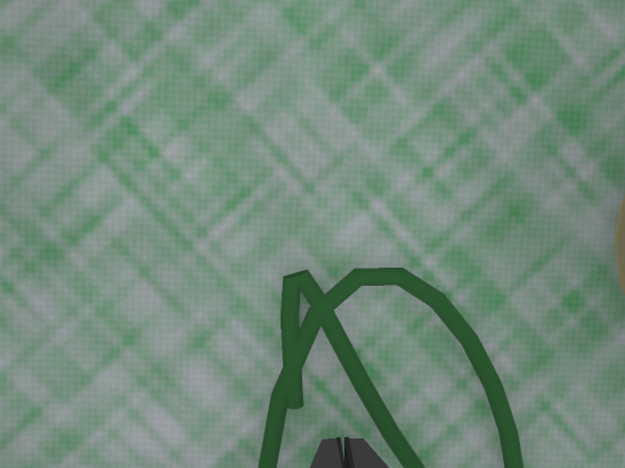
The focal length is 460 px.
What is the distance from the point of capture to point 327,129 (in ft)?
0.387

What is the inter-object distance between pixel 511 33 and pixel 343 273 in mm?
74

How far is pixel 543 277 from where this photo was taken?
12.2 cm

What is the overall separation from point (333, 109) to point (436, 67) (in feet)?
0.092

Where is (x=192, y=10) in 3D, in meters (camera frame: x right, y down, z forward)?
(-0.030, -0.055, 0.115)

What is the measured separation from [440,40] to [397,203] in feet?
0.139

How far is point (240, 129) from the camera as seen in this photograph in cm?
11.7

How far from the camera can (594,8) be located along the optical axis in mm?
120

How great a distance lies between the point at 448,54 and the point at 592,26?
3.8cm

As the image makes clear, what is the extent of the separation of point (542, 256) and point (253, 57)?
0.296 ft

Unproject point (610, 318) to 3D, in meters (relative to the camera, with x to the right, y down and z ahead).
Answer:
(0.079, 0.022, 0.124)

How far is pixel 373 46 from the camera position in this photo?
11.8cm

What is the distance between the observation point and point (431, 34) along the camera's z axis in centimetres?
11.9

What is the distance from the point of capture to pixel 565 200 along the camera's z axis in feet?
0.400

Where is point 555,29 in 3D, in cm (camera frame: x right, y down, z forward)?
(6.2, -5.2, 12.0)

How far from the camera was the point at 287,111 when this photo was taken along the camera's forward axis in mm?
117

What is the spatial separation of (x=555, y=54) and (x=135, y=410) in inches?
5.58

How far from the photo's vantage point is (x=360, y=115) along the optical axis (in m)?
0.118
